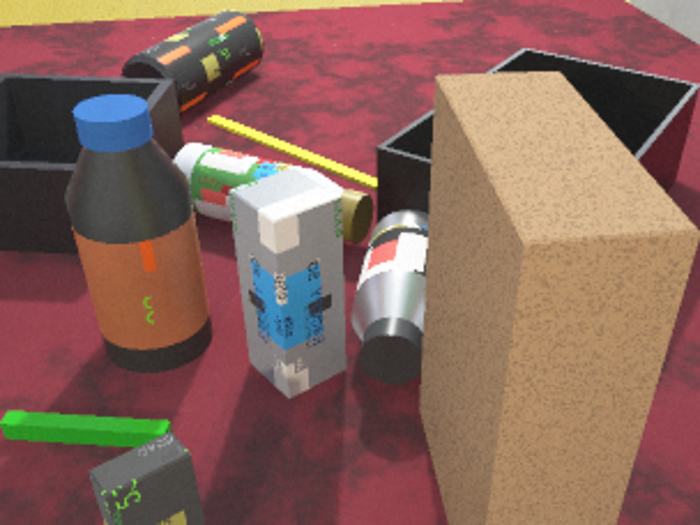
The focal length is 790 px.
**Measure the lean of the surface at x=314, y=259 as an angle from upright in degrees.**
0 deg

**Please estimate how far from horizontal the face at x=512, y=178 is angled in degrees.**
0 deg

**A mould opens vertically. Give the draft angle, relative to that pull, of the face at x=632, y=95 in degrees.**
0 deg

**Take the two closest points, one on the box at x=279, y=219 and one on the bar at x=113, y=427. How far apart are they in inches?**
2.1 inches

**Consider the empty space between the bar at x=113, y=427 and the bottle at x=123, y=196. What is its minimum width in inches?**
1.6 inches

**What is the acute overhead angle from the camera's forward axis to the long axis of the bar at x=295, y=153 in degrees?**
48 deg

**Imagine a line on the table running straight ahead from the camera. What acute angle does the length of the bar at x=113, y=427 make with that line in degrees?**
82 deg

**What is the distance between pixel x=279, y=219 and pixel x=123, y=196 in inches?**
2.8 inches

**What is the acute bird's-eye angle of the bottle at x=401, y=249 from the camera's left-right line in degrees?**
81 deg

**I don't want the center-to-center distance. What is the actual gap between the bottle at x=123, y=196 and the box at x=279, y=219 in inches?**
1.0 inches

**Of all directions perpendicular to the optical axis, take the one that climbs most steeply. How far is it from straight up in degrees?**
33 deg

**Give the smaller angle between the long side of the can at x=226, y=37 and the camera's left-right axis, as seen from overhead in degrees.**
65 deg

